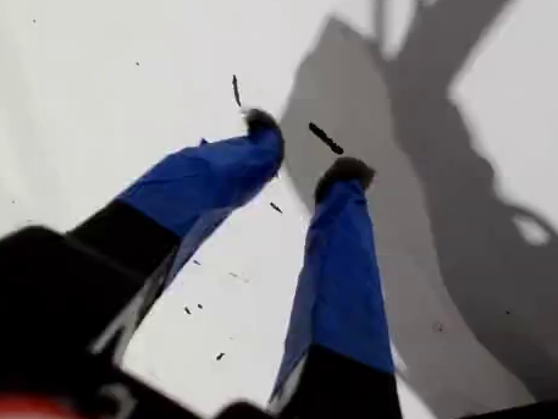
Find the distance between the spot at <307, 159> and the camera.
22.0 centimetres.
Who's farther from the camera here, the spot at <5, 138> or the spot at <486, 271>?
The spot at <5, 138>.
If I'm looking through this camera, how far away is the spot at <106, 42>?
25.3 centimetres.
